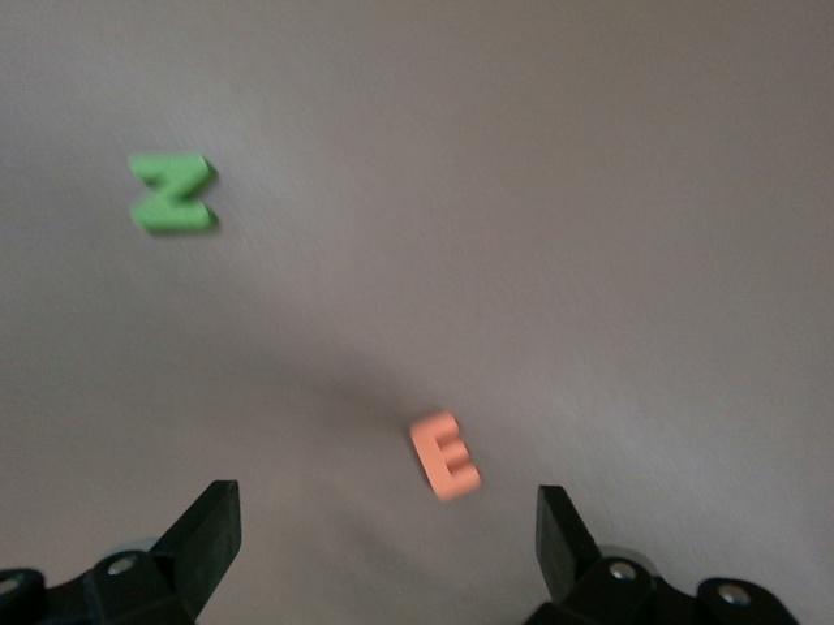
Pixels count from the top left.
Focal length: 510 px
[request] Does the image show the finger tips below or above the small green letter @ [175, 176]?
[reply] below
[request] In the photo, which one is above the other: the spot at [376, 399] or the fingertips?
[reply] the spot at [376, 399]
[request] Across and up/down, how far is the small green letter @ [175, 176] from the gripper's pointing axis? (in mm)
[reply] 92mm to the left, 117mm up
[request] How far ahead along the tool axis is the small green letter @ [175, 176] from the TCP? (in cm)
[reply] ~5.5cm
